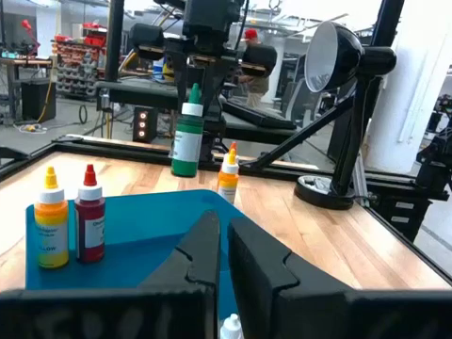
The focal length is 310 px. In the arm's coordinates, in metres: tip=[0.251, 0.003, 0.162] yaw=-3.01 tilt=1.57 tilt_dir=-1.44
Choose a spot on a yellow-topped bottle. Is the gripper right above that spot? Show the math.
Yellow-topped bottle: at (51, 213)
Where the gripper would land: below the picture
Error right in the picture ≈ -0.161 m
Error up in the picture ≈ 0.209 m
Picture right, in the arm's axes = (cos(yaw), sin(yaw)) = (cos(-3.01), sin(-3.01)) = (-0.991, -0.131)
Picture up, in the arm's axes = (-sin(yaw), cos(yaw)) = (0.131, -0.991)
Move = error right × picture right + error up × picture up = -0.161 × (-0.991, -0.131) + 0.209 × (0.131, -0.991) = (0.187, -0.186) m
Goal = tip + move = (0.251, 0.003) + (0.187, -0.186) = (0.438, -0.183) m
Length of the move = √(0.187² + (-0.186)²) = 0.264 m
Lined up (within 0.02 m)? 0.264 ≥ 0.02, so no
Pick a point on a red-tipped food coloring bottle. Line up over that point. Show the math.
Red-tipped food coloring bottle: at (90, 201)
Where the gripper would land: below the picture
Error right in the picture ≈ -0.129 m
Error up in the picture ≈ 0.246 m
Picture right, in the arm's axes = (cos(yaw), sin(yaw)) = (cos(-3.01), sin(-3.01)) = (-0.991, -0.131)
Picture up, in the arm's axes = (-sin(yaw), cos(yaw)) = (0.131, -0.991)
Move = error right × picture right + error up × picture up = -0.129 × (-0.991, -0.131) + 0.246 × (0.131, -0.991) = (0.160, -0.227) m
Goal = tip + move = (0.251, 0.003) + (0.160, -0.227) = (0.411, -0.224) m
Length of the move = √(0.160² + (-0.227)²) = 0.278 m
Lined up to begin with (within 0.02 m)? 0.278 ≥ 0.02, so no
